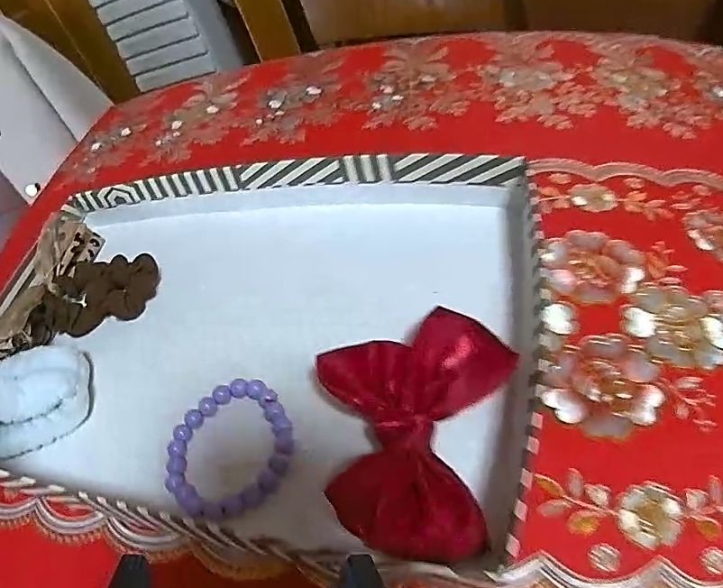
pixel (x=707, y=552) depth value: 7 in
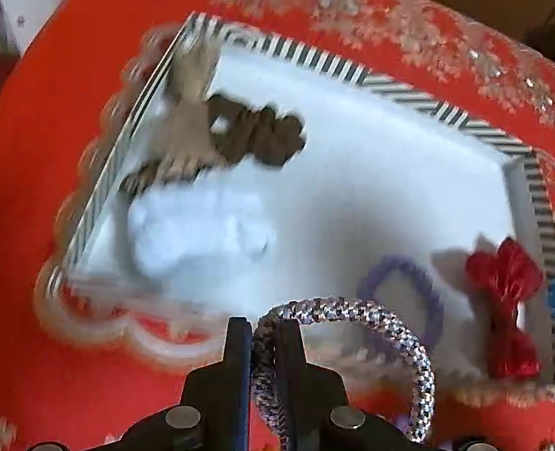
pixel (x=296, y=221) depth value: 11 in
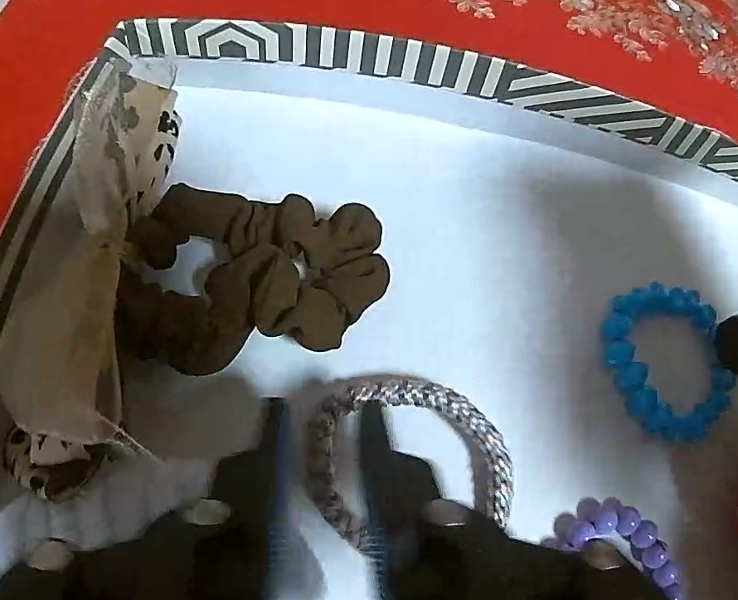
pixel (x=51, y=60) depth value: 8 in
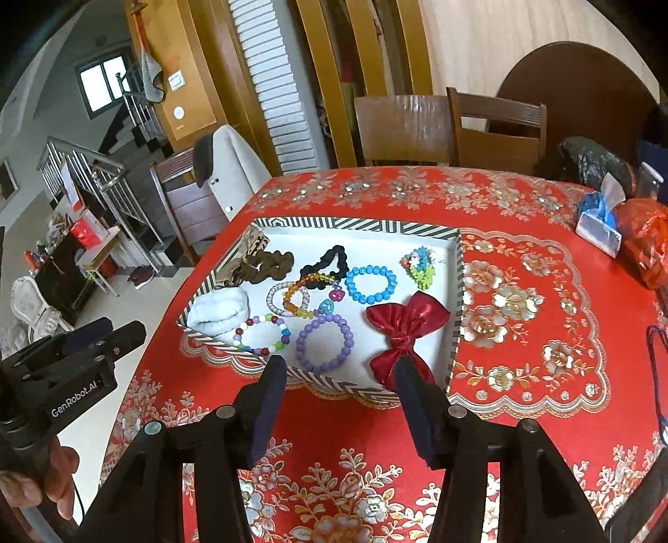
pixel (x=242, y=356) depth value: 10 in
